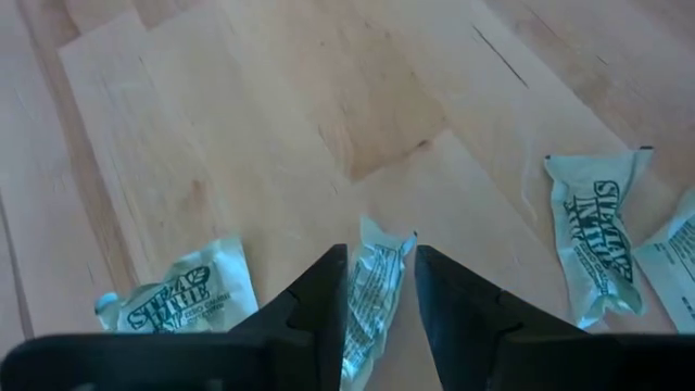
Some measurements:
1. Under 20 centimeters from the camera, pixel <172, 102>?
yes
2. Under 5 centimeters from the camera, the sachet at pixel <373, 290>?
no
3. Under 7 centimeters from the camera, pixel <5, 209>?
no
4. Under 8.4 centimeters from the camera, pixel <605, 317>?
no
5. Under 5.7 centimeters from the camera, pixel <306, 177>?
no
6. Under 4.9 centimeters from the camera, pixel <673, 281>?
no
